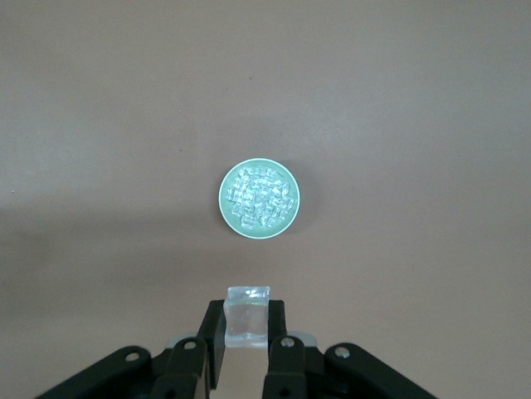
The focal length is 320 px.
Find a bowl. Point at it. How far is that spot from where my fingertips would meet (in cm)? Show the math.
Where the fingertips would meet: at (246, 318), depth ≈ 16.4 cm
Bowl: at (226, 218), depth ≈ 54.7 cm
Ahead = object depth − fingertip depth = 54.7 − 16.4 = 38.3 cm
Right of the fingertips ≈ -5.9 cm
Down from the fingertips ≈ -3.0 cm
Distance = √(ahead² + right² + down²) = √(38.3² + (-5.9)² + (-3.0)²) = 38.9 cm
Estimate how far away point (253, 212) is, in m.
0.56
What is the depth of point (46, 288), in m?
0.61
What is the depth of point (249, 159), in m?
0.58
